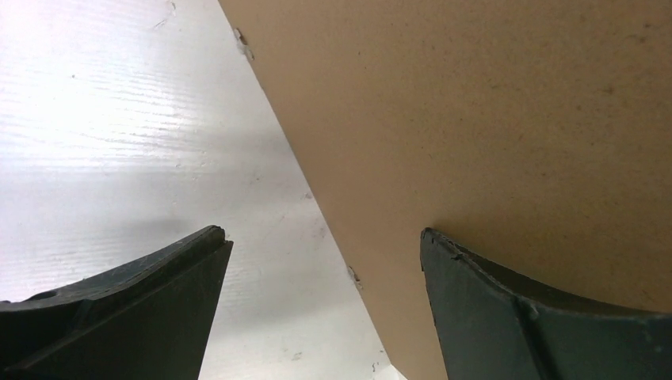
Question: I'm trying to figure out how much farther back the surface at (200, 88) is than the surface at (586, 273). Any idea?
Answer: ~5.3 inches

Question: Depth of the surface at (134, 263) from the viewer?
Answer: ~3.9 inches

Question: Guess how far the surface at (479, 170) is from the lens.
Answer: ~4.2 inches

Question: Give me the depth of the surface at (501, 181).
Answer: ~4.0 inches

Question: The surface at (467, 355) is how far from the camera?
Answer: ~3.7 inches

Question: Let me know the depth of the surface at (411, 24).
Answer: ~4.0 inches

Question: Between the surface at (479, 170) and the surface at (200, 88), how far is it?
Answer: ~7.5 inches

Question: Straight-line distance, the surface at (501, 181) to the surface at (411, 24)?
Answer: ~2.1 inches

